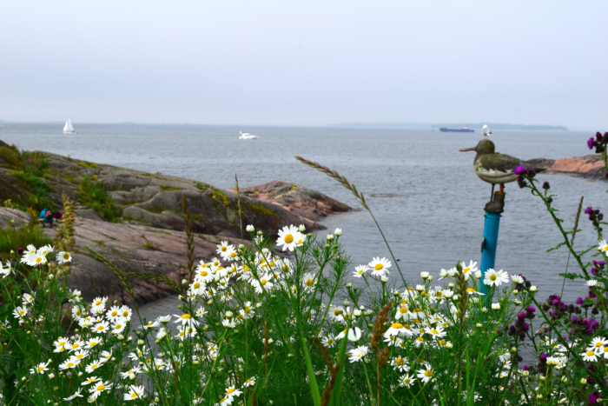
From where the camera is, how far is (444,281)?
11672 millimetres

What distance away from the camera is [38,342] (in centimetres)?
364

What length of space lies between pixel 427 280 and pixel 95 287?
7.58m

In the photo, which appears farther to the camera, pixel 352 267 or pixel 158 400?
pixel 352 267

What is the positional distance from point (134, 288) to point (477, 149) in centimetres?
742

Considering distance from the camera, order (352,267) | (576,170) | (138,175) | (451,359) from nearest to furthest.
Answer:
1. (451,359)
2. (352,267)
3. (138,175)
4. (576,170)

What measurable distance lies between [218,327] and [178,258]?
9.31 m

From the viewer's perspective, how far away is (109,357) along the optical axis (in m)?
3.22

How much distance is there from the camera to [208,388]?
109 inches

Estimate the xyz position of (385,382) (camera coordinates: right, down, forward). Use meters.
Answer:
(0.47, 1.04, 2.71)

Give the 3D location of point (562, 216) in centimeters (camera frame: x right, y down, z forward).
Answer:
(1562, 79, 2823)

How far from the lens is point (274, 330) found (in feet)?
10.6

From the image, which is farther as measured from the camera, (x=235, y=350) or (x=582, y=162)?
(x=582, y=162)

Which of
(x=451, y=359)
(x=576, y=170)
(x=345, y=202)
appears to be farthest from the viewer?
(x=576, y=170)

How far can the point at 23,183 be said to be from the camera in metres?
14.9

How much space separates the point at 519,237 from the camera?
2067 centimetres

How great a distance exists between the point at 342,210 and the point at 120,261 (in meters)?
17.9

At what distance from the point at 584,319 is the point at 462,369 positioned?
1.46 metres

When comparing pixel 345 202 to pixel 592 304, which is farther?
pixel 345 202

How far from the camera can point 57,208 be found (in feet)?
47.5

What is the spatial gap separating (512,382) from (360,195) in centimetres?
292

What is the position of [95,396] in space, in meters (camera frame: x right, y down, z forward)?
(-1.22, 1.14, 2.74)

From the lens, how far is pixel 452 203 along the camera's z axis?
110 ft
